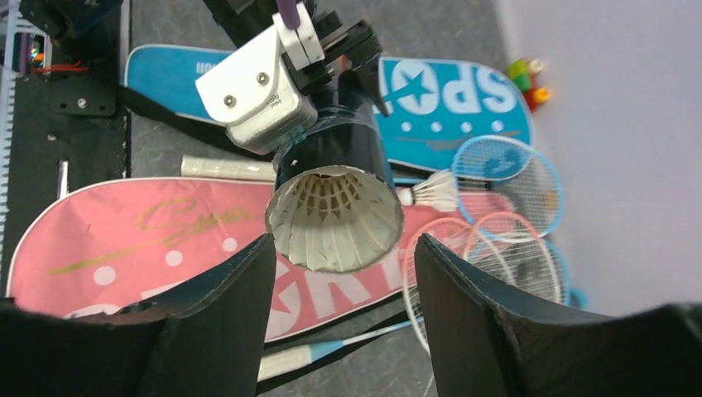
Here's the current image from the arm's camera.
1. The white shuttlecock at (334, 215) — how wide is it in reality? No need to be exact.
7 cm
